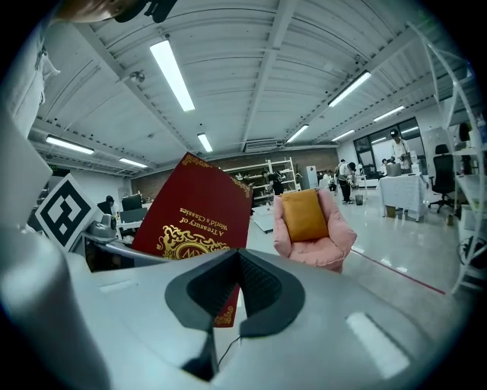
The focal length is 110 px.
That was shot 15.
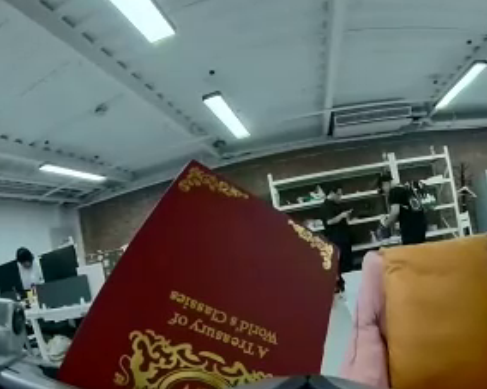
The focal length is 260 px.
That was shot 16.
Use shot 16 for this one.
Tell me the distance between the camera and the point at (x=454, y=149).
It's roughly 377 cm from the lens.
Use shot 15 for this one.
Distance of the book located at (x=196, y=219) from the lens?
17 cm from the camera.
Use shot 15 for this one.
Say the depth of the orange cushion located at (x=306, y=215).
Around 98 cm.
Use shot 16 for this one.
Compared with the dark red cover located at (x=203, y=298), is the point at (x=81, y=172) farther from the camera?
yes
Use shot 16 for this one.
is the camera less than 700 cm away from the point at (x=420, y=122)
yes
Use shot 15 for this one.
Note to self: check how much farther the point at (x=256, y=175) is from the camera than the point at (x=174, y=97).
It's 284 cm deeper.
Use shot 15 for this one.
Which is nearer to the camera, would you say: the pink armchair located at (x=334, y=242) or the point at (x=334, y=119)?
The pink armchair located at (x=334, y=242), I think.
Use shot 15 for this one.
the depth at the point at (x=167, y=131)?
Looks like 233 cm.
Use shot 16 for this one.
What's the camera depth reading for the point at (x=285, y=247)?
The depth is 22 cm.
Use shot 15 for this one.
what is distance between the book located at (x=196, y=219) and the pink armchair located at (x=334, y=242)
About 104 cm.
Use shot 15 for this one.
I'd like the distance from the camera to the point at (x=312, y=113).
That's 267 cm.
